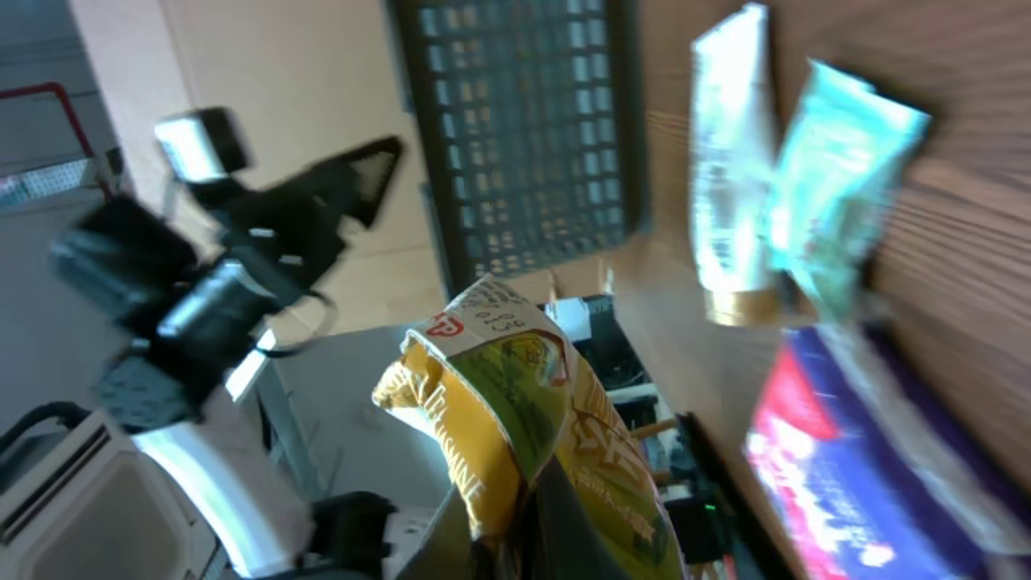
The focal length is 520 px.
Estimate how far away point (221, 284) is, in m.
0.35
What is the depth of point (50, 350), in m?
2.77
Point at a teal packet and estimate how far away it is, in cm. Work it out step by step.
Location: (854, 131)
Edge pixels: (793, 278), (871, 87)
Apparent size = sqrt((871 - 793)**2 + (278 - 87)**2) = 206 px
Actual size ~ 10.3 cm
Distance = focal length * actual size / apparent size = 520 * 10.3 / 206 = 26.0 cm
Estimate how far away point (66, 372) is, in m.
2.83
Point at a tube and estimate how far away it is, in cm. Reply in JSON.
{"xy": [732, 115], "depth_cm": 34.9}
